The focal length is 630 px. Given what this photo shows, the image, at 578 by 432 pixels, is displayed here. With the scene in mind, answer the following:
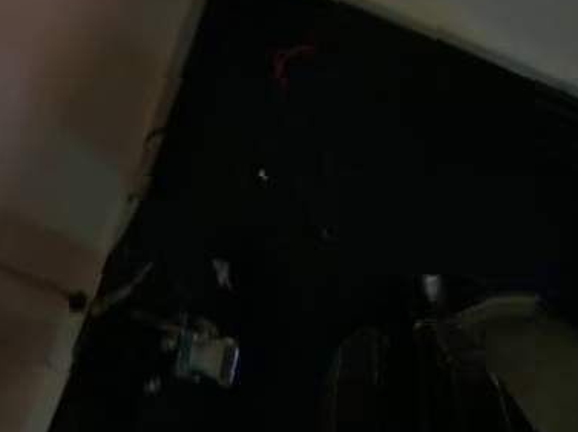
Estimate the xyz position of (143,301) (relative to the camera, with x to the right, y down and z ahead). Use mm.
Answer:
(-120, 71, 529)

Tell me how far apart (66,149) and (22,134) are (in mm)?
40

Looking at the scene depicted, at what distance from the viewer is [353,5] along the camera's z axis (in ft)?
1.739

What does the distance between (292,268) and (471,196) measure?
16.6 cm

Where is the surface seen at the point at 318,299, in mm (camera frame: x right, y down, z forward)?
(25, 71, 528)

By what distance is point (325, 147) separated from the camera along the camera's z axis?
52.8cm

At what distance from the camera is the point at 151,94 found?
1.746 ft

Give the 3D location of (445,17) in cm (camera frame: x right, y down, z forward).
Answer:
(13.3, -16.9, 53.1)

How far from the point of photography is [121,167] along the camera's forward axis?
1.748 feet

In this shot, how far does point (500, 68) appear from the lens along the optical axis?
532 mm

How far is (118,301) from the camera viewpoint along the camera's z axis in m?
0.531

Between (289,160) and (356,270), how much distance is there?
0.109 m

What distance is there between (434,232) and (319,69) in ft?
0.551

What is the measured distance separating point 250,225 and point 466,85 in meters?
0.220

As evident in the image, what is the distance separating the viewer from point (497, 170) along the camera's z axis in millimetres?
533

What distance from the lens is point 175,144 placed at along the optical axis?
20.83 inches

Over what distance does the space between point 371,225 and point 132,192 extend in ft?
0.658

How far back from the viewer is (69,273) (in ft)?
1.763
